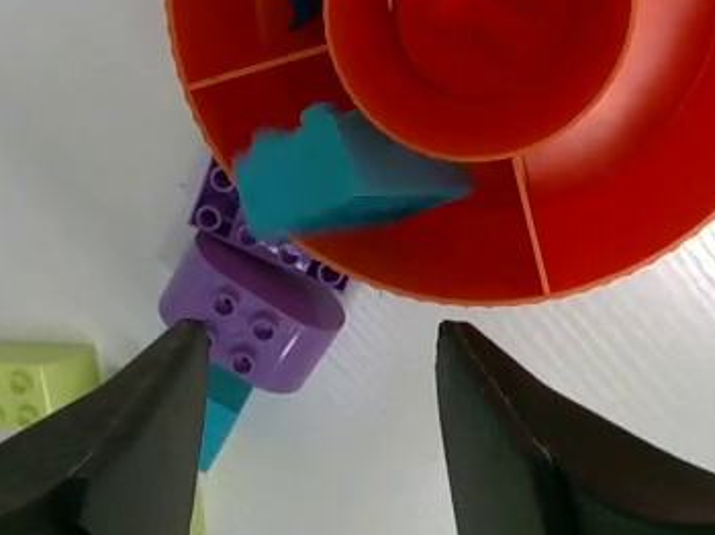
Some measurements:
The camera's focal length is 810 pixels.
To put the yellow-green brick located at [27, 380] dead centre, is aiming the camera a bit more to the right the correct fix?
no
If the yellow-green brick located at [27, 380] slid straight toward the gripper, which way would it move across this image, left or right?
right
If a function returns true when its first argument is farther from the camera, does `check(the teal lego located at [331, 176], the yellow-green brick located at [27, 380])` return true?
no
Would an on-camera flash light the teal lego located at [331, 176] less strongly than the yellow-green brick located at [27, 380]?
no
